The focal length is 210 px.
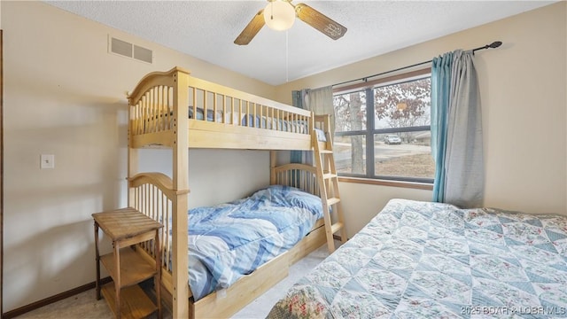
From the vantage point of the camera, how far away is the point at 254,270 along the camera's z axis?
177cm

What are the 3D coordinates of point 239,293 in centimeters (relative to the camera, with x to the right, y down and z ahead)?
(-34, 104, 167)

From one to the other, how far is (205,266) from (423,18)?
108 inches

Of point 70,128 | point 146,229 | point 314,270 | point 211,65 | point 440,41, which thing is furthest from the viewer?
point 211,65

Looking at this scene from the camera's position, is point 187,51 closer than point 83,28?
No

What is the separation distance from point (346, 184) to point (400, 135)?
0.91 meters

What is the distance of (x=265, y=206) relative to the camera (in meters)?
2.65

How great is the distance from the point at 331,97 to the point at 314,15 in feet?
5.18

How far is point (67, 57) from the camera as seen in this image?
1.84m

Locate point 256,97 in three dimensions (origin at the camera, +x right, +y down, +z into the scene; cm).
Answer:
(-24, -54, 187)

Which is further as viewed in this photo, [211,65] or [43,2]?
[211,65]

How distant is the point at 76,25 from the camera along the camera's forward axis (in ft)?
6.15

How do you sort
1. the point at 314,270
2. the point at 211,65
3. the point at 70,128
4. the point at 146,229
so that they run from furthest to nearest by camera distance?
the point at 211,65 > the point at 70,128 > the point at 146,229 > the point at 314,270

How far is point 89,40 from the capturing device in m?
1.93

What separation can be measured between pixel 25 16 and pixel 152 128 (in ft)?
4.22

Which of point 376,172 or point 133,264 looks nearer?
point 133,264

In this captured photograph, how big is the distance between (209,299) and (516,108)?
9.78 feet

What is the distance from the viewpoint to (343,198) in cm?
297

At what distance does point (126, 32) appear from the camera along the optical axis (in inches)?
83.5

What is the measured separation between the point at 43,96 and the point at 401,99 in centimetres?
351

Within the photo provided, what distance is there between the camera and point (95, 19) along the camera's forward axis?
6.35 feet

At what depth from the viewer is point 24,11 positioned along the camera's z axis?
166 cm

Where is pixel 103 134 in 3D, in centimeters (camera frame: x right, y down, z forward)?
(-170, -24, 202)
